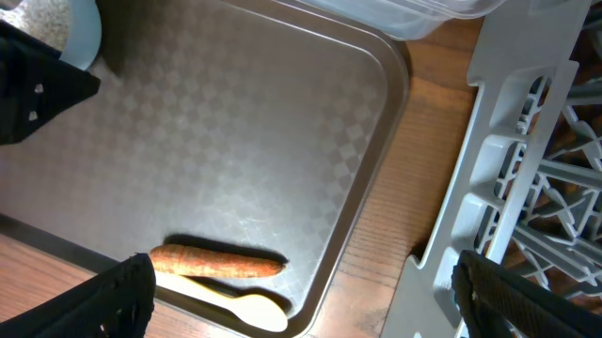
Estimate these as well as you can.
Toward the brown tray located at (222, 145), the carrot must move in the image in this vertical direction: up.
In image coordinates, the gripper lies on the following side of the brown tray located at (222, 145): right.
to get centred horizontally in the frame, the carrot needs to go right.
